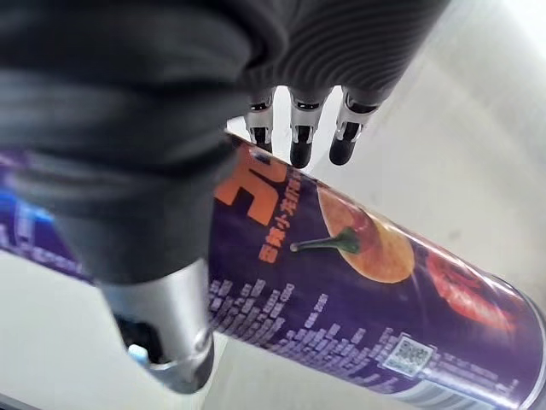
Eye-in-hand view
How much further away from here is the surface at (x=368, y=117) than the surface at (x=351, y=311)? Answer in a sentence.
Depth difference is 48 mm.
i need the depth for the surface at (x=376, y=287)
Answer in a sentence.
The camera is 93 mm from the surface at (x=376, y=287).
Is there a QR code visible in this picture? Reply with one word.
Yes
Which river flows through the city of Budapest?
The Danube flows through Budapest.
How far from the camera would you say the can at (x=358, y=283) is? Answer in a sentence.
The can at (x=358, y=283) sits about 92 mm away.
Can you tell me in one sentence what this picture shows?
A robotic hand with dark, metal-tipped fingers is positioned around a purple cylindrical snack container lying on a pale surface.
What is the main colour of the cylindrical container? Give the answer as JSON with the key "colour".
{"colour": "purple"}
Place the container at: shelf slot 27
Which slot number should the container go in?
Shelf slot 27
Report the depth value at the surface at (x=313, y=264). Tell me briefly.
Looks like 90 mm.
